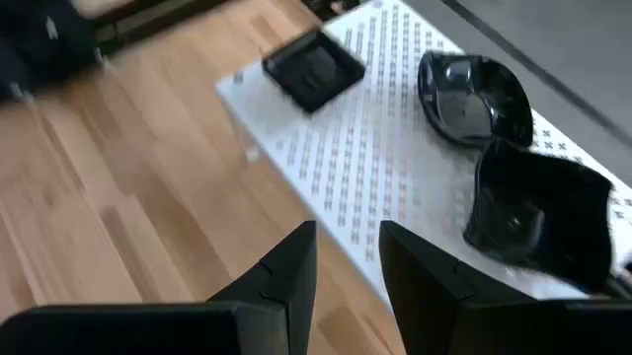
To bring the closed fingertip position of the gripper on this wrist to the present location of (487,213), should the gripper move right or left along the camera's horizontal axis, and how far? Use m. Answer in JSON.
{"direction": "right", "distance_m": 0.099}

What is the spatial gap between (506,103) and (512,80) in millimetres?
24

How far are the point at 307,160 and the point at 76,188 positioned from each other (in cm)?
31.5

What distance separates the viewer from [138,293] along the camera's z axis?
13.38 inches

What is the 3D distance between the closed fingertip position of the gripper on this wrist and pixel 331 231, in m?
0.127

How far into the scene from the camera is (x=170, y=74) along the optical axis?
459 millimetres

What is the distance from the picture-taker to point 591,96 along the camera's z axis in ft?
5.119

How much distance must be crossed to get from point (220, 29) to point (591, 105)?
5.913ft

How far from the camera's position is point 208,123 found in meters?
0.428

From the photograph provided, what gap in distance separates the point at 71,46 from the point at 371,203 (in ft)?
1.567

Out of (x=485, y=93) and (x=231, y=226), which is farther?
(x=231, y=226)

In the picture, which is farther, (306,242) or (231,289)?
(306,242)

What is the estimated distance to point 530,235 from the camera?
205 mm

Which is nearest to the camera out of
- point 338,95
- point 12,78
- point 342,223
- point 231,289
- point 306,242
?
point 231,289

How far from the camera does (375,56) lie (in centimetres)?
30.4

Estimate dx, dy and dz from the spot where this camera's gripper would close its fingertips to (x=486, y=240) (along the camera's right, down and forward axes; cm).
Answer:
(9.3, 2.1, 9.1)

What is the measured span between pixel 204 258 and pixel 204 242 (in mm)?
19

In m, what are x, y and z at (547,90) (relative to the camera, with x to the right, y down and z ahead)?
(1.116, -0.436, 1.566)

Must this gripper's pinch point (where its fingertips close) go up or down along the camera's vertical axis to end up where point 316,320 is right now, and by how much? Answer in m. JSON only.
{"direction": "down", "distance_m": 0.132}

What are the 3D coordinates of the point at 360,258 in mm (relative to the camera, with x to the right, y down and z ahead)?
(28, 57, 227)

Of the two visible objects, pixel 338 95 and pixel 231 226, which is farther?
pixel 231 226

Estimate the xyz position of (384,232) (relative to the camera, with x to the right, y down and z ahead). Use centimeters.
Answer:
(1.9, 1.7, 9.8)

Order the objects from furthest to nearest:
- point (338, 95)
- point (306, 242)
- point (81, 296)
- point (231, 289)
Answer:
point (81, 296), point (338, 95), point (306, 242), point (231, 289)

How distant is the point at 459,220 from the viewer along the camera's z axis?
0.241 meters

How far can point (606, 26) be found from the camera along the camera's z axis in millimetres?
1761

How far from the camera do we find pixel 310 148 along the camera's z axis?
0.262 m

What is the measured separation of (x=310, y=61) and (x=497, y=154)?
163 mm
